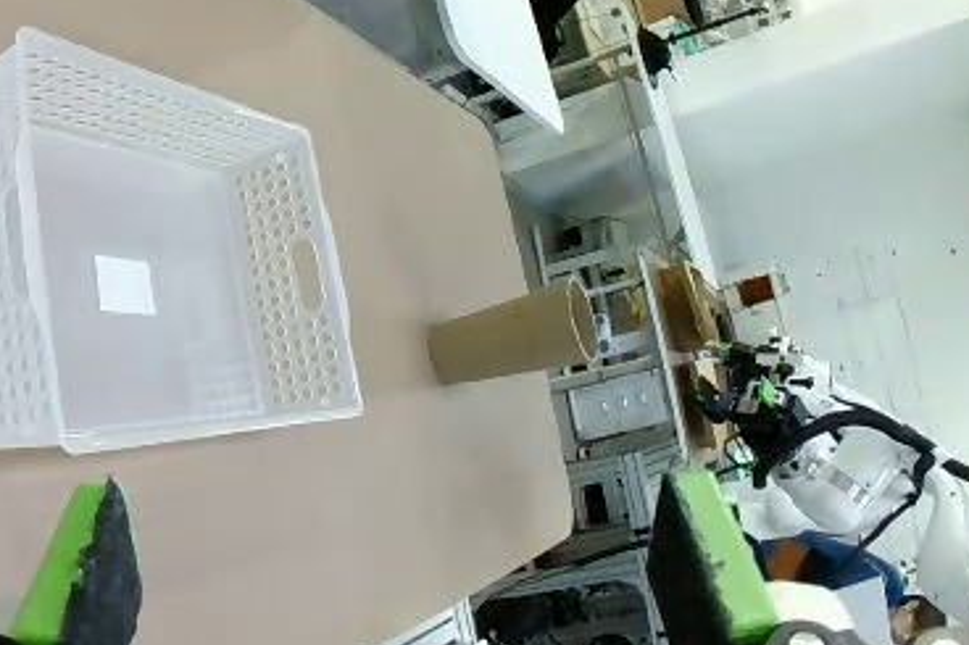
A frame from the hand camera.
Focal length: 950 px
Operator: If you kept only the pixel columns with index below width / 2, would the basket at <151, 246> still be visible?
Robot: yes
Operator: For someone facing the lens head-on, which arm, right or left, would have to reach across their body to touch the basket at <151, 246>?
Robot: left
